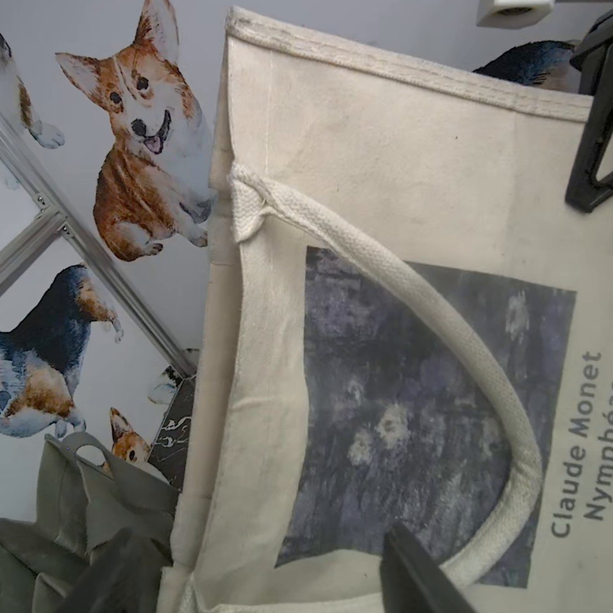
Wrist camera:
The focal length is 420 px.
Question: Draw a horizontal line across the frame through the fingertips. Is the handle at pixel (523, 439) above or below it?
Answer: Above

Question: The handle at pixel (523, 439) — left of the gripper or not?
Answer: No

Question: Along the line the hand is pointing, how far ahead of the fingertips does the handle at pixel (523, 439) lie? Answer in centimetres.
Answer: About 12.0 centimetres

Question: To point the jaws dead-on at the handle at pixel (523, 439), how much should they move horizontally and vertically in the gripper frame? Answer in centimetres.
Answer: Right by 14.6 centimetres, down by 8.0 centimetres

